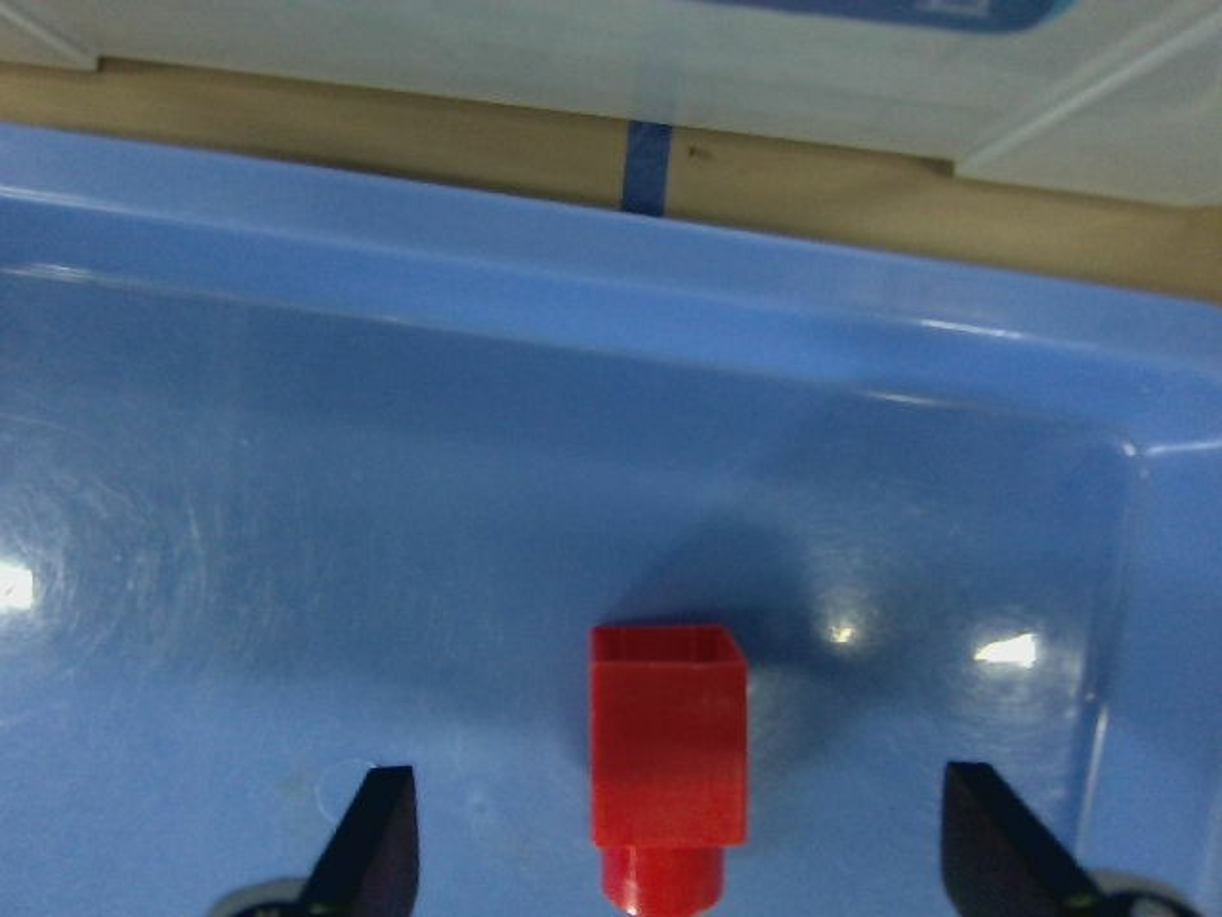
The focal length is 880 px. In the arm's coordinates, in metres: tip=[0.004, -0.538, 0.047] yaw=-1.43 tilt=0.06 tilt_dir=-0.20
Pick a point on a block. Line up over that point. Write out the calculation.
Block: at (663, 755)
Spot straight below the gripper: (678, 755)
Offset right in the picture ≈ -0.003 m
Offset up in the picture ≈ -0.001 m
Picture right, in the arm's axes = (cos(yaw), sin(yaw)) = (cos(-1.43), sin(-1.43)) = (0.140, -0.990)
Picture up, in the arm's axes = (-sin(yaw), cos(yaw)) = (0.990, 0.140)
Move = offset right * picture right + offset up * picture up = -0.003 * (0.140, -0.990) + (-0.001) * (0.990, 0.140) = (-0.001, 0.003) m
Goal = tip + move = (0.004, -0.538) + (-0.001, 0.003) = (0.003, -0.535) m
Distance to move = sqrt((-0.001)^2 + 0.003^2) = 0.003 m
Lined up before the move (within 0.02 m)? 0.003 < 0.02, so yes
